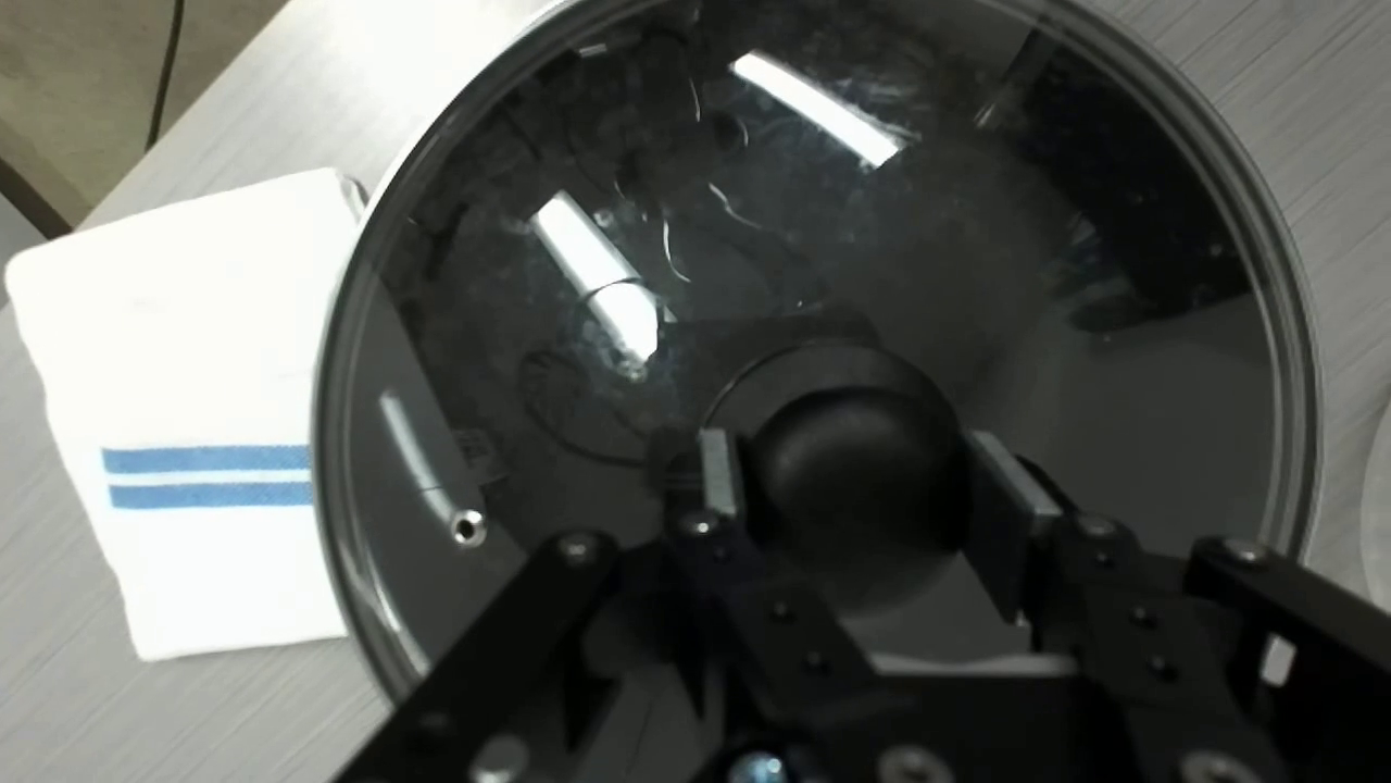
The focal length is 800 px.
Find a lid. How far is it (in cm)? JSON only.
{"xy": [726, 181], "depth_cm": 20.3}
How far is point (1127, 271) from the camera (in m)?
0.205
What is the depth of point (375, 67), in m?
0.302
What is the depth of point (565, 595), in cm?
10.8
